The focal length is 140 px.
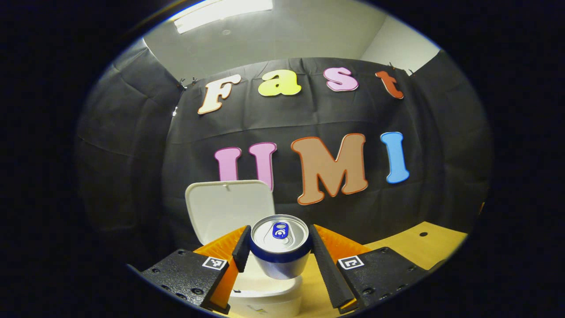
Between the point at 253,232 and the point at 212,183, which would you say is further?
the point at 212,183

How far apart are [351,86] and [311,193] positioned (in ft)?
2.100

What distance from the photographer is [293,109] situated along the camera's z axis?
60.3 cm

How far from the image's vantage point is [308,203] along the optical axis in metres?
0.534

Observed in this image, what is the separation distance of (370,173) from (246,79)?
87.3cm

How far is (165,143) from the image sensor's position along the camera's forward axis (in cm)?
65.7

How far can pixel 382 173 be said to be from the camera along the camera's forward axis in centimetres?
50.6

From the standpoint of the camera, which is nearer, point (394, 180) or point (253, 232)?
point (253, 232)

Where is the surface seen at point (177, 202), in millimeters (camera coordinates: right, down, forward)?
(-592, 273, 591)

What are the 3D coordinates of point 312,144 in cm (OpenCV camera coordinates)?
(11.4, -7.0, 52.0)

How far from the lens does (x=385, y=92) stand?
52.1 centimetres

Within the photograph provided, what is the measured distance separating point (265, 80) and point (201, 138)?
20.17 inches

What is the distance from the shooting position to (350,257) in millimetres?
66

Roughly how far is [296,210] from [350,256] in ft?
1.624

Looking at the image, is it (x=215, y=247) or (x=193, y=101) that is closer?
(x=215, y=247)

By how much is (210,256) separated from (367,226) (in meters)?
0.678

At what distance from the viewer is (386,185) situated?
496mm

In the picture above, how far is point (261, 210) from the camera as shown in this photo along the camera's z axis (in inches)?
10.28

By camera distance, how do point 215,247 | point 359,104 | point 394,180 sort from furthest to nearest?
1. point 359,104
2. point 394,180
3. point 215,247

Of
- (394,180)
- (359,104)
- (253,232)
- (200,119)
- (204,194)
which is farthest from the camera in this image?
(200,119)

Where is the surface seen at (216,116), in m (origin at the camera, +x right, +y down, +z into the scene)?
(-0.348, -0.266, 0.651)

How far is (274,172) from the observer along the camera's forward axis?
1.848 feet

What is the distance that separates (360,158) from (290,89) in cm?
50.4
